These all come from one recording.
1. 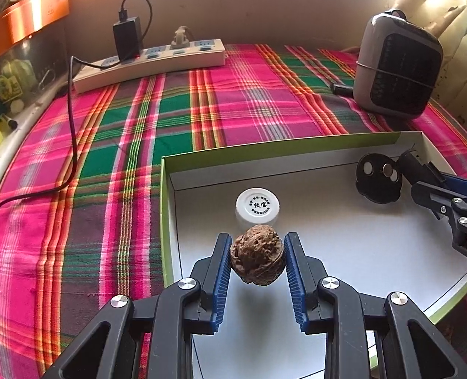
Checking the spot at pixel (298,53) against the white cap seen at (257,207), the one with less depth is the white cap seen at (257,207).
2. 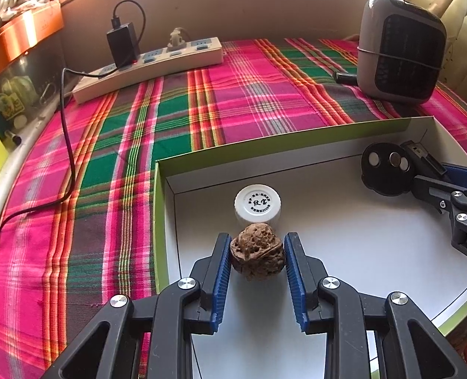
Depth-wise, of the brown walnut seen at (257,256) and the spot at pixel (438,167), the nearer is the brown walnut seen at (257,256).
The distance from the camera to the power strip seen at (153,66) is 0.287 meters.
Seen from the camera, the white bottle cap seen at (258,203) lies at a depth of 0.130 meters.
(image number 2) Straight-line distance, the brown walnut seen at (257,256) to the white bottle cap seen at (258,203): 0.038 meters.
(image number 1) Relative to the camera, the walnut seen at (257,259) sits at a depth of 0.099 meters.
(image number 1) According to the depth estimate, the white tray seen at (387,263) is 0.128 meters from the camera.
